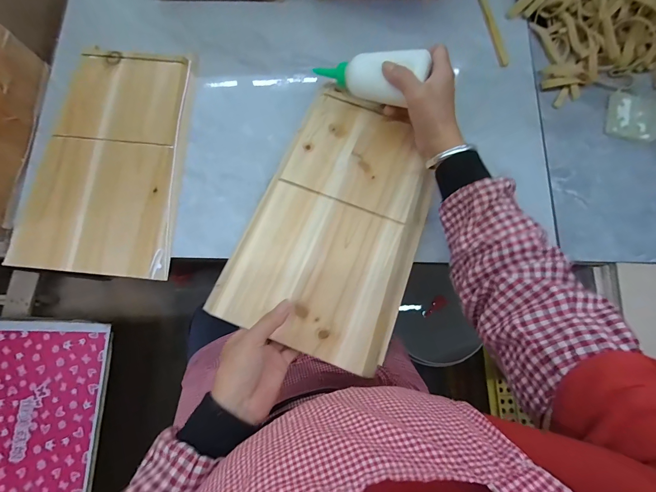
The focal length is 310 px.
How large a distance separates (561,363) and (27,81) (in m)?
0.78

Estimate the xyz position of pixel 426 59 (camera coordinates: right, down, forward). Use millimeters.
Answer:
(117, -223, 376)

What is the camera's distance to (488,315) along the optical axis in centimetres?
31.6

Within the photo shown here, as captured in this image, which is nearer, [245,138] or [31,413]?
[245,138]

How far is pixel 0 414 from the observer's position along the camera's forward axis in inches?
26.66

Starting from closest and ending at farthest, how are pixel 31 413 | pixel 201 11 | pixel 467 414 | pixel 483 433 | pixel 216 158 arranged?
pixel 483 433
pixel 467 414
pixel 216 158
pixel 201 11
pixel 31 413

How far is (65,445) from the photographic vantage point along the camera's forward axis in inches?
26.12

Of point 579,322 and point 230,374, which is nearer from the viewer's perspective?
point 579,322

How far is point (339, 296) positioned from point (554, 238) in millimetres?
330

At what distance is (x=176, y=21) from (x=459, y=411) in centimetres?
70.1

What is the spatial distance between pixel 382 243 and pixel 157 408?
1.06m

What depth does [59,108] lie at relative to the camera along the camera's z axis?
503mm

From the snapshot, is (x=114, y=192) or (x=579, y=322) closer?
(x=579, y=322)

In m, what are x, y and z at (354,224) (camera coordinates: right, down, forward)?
(0.036, -0.028, 0.424)

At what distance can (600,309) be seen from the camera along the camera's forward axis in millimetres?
268

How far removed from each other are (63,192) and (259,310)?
1.125 feet

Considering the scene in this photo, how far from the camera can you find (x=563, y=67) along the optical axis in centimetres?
50.8

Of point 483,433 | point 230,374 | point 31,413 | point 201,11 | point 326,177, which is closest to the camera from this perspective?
point 483,433

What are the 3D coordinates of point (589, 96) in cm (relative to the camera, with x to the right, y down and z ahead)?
(41.7, -23.7, 50.1)

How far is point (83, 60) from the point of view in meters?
0.51

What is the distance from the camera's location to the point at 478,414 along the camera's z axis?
23.5 cm

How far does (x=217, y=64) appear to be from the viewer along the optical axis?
0.52 metres

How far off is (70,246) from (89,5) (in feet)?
1.39
